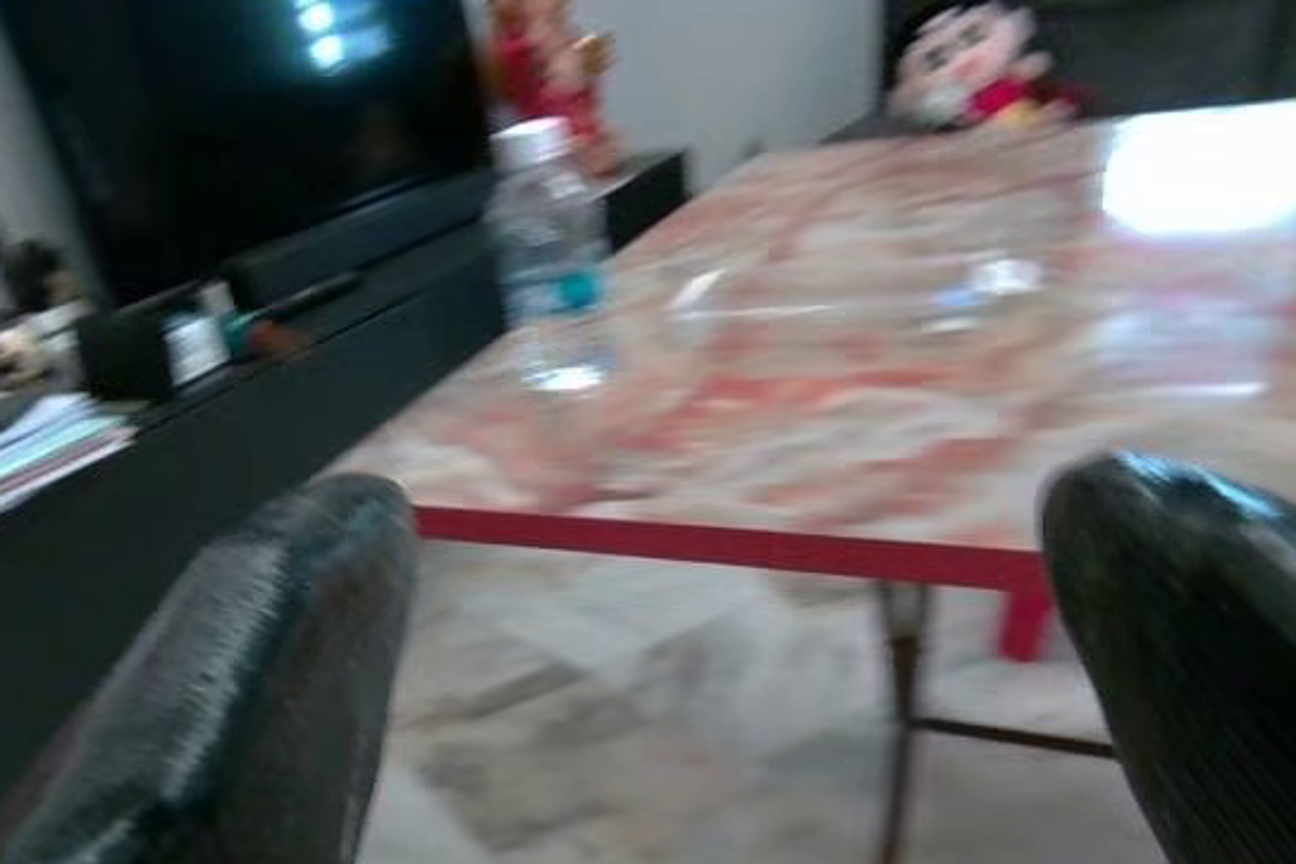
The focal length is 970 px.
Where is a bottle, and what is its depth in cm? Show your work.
Position in the image: (550, 213)
Edge pixels: (540, 120), (558, 389)
Apparent size = sqrt((558 - 540)^2 + (389 - 120)^2) = 270 px
Real size ≈ 13.5 cm
Distance = focal length * real size / apparent size = 970 * 13.5 / 270 = 48.5 cm
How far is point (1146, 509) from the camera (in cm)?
8.1
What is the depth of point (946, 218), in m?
0.742
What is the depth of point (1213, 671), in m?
0.071
